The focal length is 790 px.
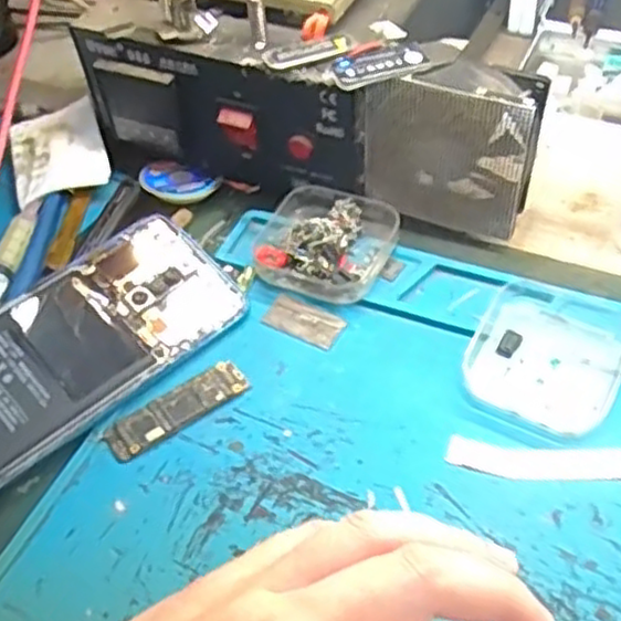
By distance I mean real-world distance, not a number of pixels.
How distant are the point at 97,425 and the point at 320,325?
0.111 metres

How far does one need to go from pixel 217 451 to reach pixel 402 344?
0.324 ft

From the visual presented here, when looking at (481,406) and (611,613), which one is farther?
(481,406)

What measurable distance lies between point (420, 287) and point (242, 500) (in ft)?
0.446

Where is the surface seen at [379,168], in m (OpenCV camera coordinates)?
(0.035, -0.072, 0.397)

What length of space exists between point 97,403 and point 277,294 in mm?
101

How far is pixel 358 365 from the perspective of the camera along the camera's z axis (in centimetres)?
36.3

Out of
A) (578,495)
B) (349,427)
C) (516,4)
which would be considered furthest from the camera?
(516,4)

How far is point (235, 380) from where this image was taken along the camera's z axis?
358 millimetres

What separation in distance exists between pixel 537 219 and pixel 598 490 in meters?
0.161

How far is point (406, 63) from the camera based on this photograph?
0.356 metres

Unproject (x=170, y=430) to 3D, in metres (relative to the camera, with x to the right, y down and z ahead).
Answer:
(-0.061, 0.052, 0.345)

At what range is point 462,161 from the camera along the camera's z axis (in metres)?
0.381

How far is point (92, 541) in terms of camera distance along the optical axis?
31.7cm

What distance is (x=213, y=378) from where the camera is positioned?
359 millimetres

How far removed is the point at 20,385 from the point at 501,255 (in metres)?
0.240

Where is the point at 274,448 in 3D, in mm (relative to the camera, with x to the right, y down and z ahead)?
(-15, 59, 338)

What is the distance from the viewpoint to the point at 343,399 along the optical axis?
0.352m

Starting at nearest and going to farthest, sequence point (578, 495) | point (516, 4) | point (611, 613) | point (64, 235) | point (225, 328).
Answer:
point (611, 613) < point (578, 495) < point (225, 328) < point (64, 235) < point (516, 4)

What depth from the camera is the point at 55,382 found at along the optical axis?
35.2 cm

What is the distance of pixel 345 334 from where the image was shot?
0.374 metres

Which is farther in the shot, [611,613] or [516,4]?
[516,4]

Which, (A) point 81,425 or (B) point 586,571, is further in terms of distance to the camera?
(A) point 81,425
